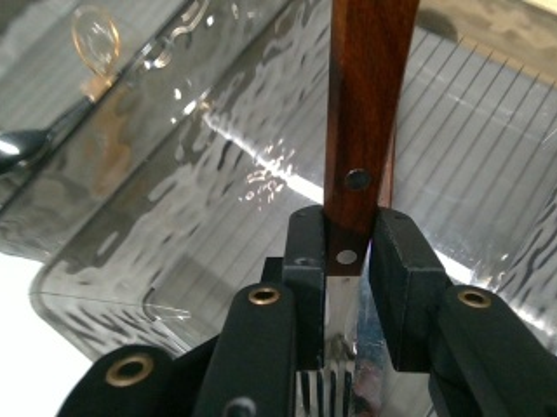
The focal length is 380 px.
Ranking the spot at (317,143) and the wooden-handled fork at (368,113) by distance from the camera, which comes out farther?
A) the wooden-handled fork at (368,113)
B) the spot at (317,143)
B) the spot at (317,143)
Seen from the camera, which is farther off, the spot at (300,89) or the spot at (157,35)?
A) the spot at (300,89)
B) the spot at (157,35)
A) the spot at (300,89)
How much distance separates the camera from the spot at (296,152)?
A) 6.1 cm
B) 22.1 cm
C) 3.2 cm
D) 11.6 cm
B) 22.1 cm
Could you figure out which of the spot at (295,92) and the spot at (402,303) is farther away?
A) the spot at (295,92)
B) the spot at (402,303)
A) the spot at (295,92)
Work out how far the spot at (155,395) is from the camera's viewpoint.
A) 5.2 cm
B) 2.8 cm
A) 5.2 cm
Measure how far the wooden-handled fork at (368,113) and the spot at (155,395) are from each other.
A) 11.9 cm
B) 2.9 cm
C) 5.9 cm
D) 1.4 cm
C) 5.9 cm
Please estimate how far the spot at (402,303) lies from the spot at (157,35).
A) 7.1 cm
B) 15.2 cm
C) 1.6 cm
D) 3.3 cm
B) 15.2 cm
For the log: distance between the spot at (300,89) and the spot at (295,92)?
0.6 cm
